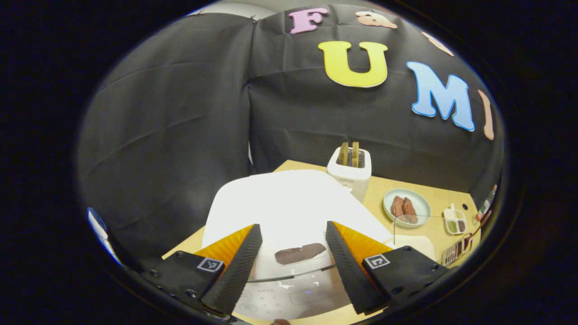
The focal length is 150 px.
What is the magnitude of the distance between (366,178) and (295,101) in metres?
0.566

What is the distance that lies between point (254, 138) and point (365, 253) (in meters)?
0.984

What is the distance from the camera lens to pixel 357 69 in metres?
0.473

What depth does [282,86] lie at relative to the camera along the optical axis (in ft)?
2.243

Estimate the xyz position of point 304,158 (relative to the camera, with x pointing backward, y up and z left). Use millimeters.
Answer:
(-844, 30, -84)

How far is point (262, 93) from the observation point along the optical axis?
764 millimetres

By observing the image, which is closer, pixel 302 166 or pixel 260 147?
pixel 302 166

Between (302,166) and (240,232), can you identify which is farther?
(302,166)

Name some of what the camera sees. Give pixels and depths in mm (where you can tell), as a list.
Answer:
- wooden table [433,198]
- wire rack [456,253]
- clear container [413,241]
- white toaster [350,169]: 387 mm

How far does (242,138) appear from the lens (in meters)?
0.868

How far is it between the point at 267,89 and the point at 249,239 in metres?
0.849

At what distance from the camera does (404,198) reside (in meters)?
0.433

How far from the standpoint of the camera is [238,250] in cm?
9.0

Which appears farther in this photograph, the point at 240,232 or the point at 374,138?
the point at 374,138

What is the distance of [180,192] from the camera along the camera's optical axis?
24.60 inches

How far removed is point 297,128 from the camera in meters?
0.770

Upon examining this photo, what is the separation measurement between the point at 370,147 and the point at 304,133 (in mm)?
360

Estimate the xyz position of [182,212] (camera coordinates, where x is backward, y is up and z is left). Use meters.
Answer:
(-0.643, -0.338, 0.650)
